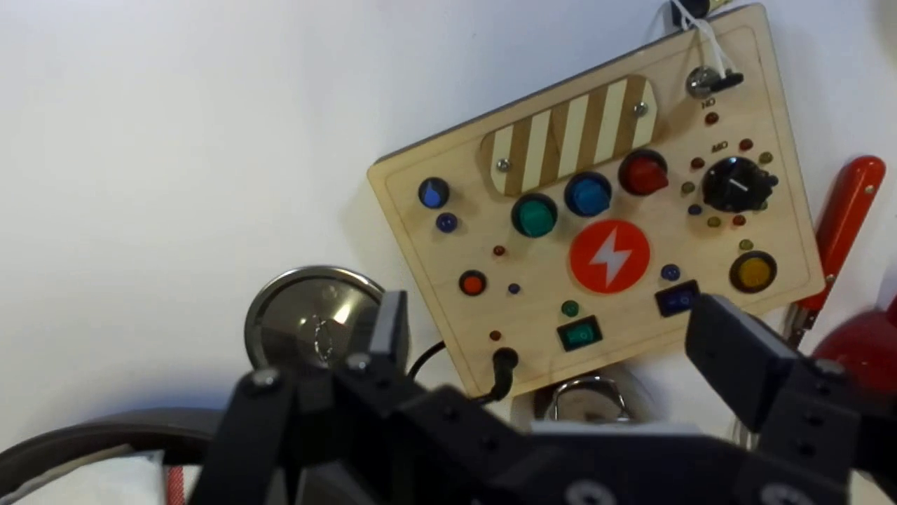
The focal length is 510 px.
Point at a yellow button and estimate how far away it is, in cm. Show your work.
Position in the image: (753, 273)
Edges: (729, 272), (776, 272)
Size in the image = 776 − 729 = 47 px
Physical size ≈ 2.2 cm
Distance = focal length × physical size / size in the image = 510 × 2.2 / 47 = 23.9 cm
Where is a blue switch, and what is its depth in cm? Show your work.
Position in the image: (677, 299)
Edges: (658, 306), (699, 291)
Size in the image = √((699 − 658)² + (306 − 291)²) = 44 px
Physical size ≈ 2.0 cm
Distance = focal length × physical size / size in the image = 510 × 2.0 / 44 = 23.2 cm
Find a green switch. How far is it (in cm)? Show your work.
Position in the image: (579, 334)
Edges: (561, 340), (598, 327)
Size in the image = √((598 − 561)² + (340 − 327)²) = 39 px
Physical size ≈ 1.9 cm
Distance = focal length × physical size / size in the image = 510 × 1.9 / 39 = 24.8 cm
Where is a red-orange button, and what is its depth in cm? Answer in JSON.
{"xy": [473, 284], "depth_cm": 25.9}
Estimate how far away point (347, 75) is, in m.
0.266
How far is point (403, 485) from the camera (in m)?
0.100
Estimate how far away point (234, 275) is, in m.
0.306
